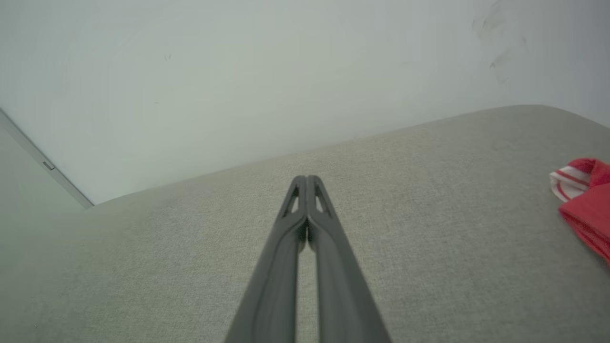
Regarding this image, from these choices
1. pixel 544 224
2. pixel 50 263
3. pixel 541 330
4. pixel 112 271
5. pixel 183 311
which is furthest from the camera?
pixel 50 263

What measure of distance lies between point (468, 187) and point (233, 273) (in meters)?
0.28

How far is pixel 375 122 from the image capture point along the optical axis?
61.0 cm

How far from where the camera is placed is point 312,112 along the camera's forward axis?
0.61 meters

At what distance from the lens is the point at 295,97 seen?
1.949 ft

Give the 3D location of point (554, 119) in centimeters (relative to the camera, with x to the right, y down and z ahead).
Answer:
(36.5, -7.3, 32.0)

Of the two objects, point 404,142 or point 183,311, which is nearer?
point 183,311

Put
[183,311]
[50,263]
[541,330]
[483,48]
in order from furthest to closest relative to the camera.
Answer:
[483,48] > [50,263] > [183,311] > [541,330]

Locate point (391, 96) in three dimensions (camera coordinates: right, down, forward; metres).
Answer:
(0.218, -0.180, 0.573)

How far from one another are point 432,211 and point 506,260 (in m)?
0.07

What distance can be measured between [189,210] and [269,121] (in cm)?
33.3

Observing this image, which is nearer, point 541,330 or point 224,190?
point 541,330

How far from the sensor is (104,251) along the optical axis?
364 mm

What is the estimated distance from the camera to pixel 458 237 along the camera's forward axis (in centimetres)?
21.0

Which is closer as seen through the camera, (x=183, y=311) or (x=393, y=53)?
(x=183, y=311)

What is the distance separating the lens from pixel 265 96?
60.2 cm

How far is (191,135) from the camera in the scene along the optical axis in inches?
26.86

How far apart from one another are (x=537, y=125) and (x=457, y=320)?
32.4 centimetres

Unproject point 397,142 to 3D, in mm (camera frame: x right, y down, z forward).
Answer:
(154, -45, 384)

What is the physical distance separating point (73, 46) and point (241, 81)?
45.7cm

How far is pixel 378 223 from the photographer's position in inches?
9.80

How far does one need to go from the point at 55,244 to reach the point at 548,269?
76.6 centimetres

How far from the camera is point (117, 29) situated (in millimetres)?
543
